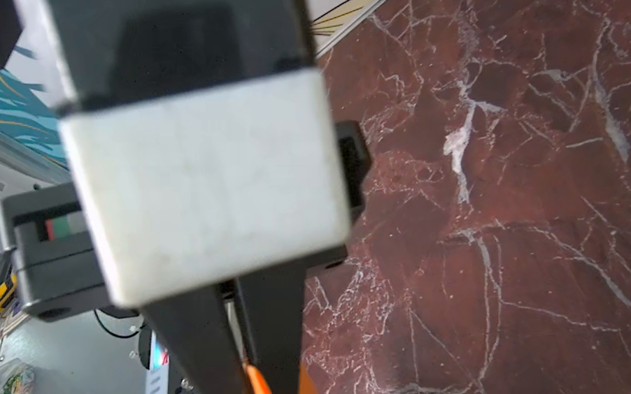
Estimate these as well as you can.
| less depth (pixel (471, 300) vs pixel (452, 109)) | pixel (471, 300) |
| less depth (pixel (0, 331) vs pixel (73, 288)) | pixel (73, 288) |
| less depth (pixel (440, 263) vs pixel (260, 332)) | pixel (260, 332) |
| true distance pixel (452, 109) to pixel (260, 332) (cm) | 32.9 |
| pixel (255, 366) camera distance (cm) | 12.3 |
